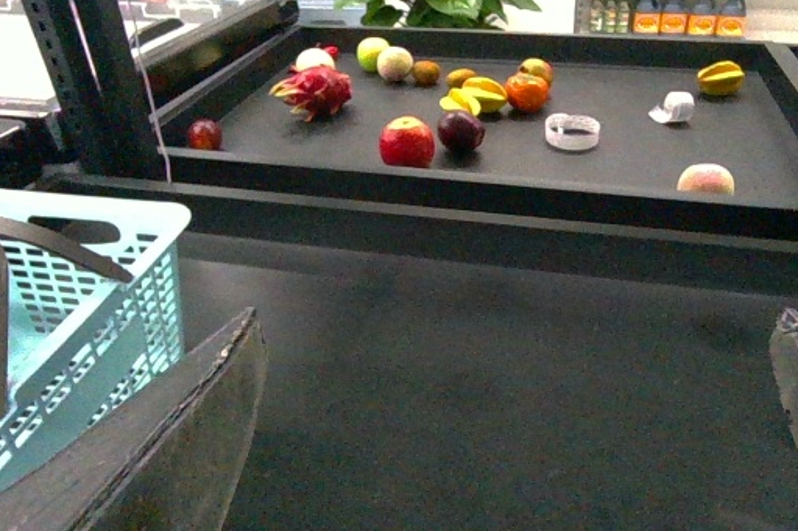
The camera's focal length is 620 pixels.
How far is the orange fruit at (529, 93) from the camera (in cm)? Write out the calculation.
Actual size ≈ 8.7 cm
Edges: (507, 83), (545, 101)
Size in pixels = √((545 − 507)² + (101 − 83)²) = 42 px
Depth = focal length × actual size / size in pixels = 620 × 8.7 / 42 = 128.4 cm
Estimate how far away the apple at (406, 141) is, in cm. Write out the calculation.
Actual size ≈ 9.4 cm
Edges: (379, 141), (434, 141)
Size in pixels = 434 − 379 = 55 px
Depth = focal length × actual size / size in pixels = 620 × 9.4 / 55 = 106.0 cm
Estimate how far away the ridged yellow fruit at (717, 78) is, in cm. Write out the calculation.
Actual size ≈ 9.5 cm
Edges: (697, 78), (744, 78)
Size in pixels = 744 − 697 = 47 px
Depth = focal length × actual size / size in pixels = 620 × 9.5 / 47 = 125.3 cm
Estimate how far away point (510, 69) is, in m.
1.508
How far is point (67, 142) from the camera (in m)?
0.962
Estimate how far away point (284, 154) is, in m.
1.143
